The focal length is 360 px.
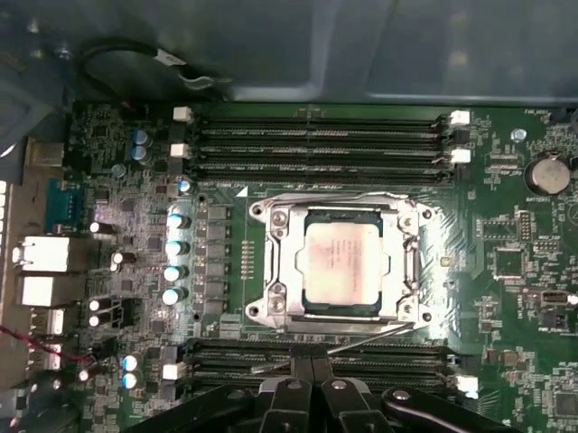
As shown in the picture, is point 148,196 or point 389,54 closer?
point 389,54

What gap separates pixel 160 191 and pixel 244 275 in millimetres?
68

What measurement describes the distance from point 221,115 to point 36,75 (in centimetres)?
8.9

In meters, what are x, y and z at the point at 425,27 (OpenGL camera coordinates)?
(0.054, 0.075, -0.138)

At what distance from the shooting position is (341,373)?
18.9cm

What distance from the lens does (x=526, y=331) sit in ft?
0.630

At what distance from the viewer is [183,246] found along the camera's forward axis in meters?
0.199

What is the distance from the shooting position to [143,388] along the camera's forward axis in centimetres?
19.5

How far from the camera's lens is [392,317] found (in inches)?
7.42

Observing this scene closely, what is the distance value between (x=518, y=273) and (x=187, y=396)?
0.620 ft

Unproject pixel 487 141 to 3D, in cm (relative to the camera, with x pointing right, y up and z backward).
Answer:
(11.3, 4.5, -20.1)

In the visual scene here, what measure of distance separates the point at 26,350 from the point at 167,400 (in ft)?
0.250

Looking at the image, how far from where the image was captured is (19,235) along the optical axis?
175mm

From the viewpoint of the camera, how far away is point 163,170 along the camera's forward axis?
0.205 m

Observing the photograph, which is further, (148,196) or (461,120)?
(148,196)

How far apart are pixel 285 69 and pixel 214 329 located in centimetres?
14.2

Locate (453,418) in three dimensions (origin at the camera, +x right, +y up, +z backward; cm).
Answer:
(4.5, -5.4, -9.6)

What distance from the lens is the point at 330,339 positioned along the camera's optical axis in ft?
0.631

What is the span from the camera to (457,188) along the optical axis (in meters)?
0.200

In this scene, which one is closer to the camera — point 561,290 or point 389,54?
point 389,54

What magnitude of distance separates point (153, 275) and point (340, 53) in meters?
0.150
